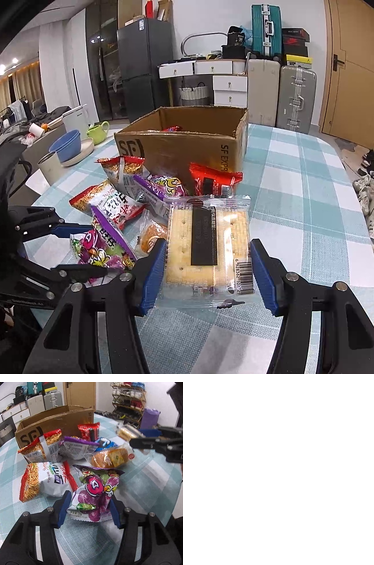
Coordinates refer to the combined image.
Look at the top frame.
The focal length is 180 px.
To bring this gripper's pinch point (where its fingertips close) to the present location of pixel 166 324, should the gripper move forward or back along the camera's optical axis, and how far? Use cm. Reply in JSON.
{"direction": "forward", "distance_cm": 2.6}

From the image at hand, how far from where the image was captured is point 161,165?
306mm

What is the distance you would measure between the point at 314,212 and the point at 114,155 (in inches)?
22.16

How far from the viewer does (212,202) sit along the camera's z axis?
13.0 centimetres

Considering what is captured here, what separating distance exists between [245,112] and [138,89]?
2.67 m

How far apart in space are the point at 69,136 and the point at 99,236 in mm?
916

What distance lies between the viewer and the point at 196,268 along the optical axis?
0.341 ft

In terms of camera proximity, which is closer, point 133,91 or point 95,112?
point 133,91

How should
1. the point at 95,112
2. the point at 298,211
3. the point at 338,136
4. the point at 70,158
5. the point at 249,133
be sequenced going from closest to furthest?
the point at 298,211 → the point at 249,133 → the point at 70,158 → the point at 338,136 → the point at 95,112

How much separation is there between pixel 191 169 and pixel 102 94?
12.377 ft

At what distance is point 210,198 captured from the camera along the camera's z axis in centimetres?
13.2

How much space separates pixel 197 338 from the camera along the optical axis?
0.446 ft

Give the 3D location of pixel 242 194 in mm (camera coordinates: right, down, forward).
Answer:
(101, 13, 309)

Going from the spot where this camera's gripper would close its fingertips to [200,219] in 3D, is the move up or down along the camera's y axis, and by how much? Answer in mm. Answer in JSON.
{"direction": "up", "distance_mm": 22}

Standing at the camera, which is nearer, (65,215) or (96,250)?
(96,250)

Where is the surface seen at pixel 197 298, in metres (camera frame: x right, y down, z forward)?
(0.005, 0.070, 0.095)

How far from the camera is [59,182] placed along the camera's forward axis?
451 millimetres

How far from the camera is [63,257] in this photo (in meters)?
0.23

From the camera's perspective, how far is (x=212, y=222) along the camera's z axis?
0.396 feet

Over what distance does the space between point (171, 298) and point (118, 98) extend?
3.56 metres

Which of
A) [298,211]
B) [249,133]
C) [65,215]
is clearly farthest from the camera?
[249,133]

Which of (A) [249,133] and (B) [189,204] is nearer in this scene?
(B) [189,204]

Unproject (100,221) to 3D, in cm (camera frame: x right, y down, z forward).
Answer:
(-9.2, 3.4, 16.7)

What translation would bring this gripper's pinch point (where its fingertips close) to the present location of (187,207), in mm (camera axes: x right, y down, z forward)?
(-16, -30, 5)

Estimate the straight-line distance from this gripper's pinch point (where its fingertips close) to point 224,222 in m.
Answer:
0.02

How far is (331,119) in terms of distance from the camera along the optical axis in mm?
2059

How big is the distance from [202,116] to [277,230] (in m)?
0.30
